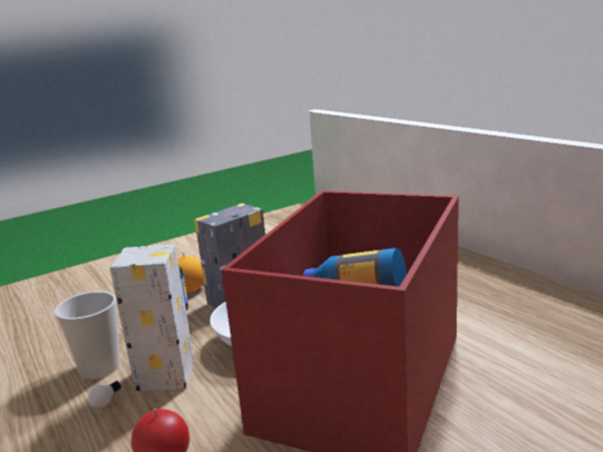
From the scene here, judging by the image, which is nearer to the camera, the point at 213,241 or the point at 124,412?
the point at 124,412

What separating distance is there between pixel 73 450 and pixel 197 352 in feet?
0.79

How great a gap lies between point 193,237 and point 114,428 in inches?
27.30

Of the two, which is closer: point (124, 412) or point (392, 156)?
point (124, 412)

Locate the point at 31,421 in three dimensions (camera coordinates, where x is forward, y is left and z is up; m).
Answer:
(0.747, 0.360, -0.261)

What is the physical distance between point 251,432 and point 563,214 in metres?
0.63

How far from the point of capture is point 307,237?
82.6 cm

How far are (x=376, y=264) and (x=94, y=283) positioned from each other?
72.6 cm

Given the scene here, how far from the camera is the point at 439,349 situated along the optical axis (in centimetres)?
74.5

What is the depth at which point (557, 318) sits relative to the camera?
0.91 meters

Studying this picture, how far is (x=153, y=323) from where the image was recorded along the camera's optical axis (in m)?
0.76

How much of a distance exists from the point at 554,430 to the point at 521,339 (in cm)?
19.9

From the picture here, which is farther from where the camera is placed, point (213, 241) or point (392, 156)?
point (392, 156)

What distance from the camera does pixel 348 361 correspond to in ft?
1.97

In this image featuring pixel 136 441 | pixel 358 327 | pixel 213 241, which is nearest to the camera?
pixel 358 327

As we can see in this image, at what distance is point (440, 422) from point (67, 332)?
0.52 m

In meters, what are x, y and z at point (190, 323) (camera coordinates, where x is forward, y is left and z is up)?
(0.974, 0.190, -0.166)

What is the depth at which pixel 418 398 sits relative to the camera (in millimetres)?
640

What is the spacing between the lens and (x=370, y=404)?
1.991ft

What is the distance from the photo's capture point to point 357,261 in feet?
2.19

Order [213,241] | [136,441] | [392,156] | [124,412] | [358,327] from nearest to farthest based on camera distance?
[358,327] → [136,441] → [124,412] → [213,241] → [392,156]

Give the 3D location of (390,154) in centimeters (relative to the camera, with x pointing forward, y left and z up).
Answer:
(130.3, -19.7, 16.0)

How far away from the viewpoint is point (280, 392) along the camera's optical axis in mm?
651
